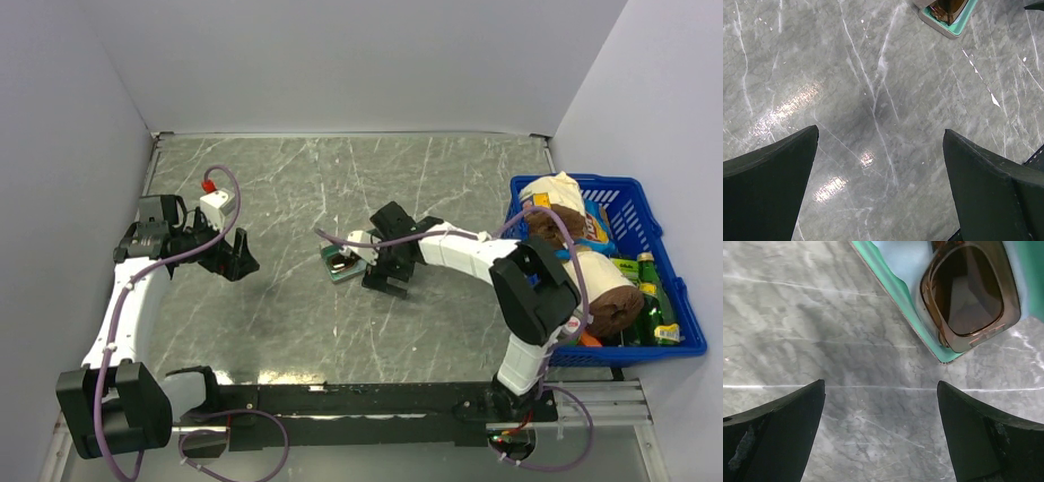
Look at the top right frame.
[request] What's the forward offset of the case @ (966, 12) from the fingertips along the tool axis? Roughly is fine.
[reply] 22cm.
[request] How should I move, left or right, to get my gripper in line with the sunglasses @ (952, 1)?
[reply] Right.
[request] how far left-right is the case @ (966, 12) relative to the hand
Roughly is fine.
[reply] 11cm to the right.
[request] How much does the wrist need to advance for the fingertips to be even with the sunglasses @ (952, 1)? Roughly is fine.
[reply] 22cm.
